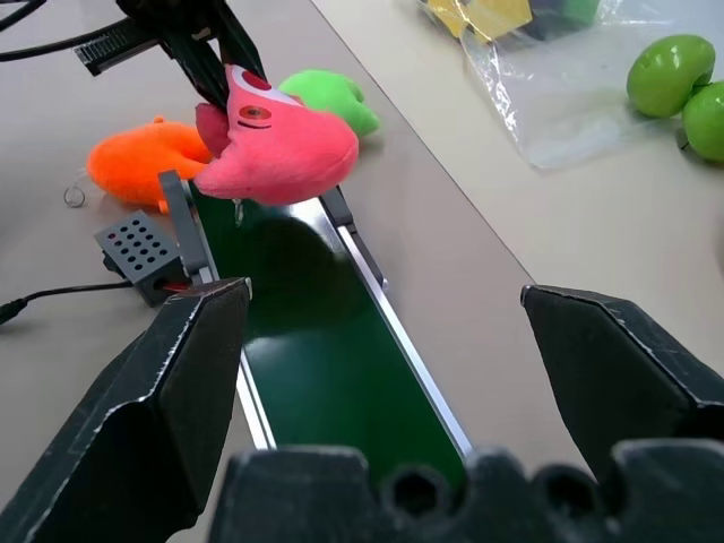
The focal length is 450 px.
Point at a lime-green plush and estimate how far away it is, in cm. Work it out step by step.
Pixel: (329, 96)
Edge pixels: (298, 73), (379, 123)
Span in pixels = √((379 − 298)² + (123 − 73)²) = 95 px
Actual span ≈ 8.6 cm
Distance = focal length × actual span / span in pixels = 450 × 8.6 / 95 = 40.7 cm
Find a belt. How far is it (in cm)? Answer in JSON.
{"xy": [329, 373], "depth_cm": 22.3}
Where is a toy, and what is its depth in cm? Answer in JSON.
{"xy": [277, 141], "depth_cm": 21.9}
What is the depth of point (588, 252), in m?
0.35
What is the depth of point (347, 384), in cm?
22.1
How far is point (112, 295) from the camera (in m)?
0.31
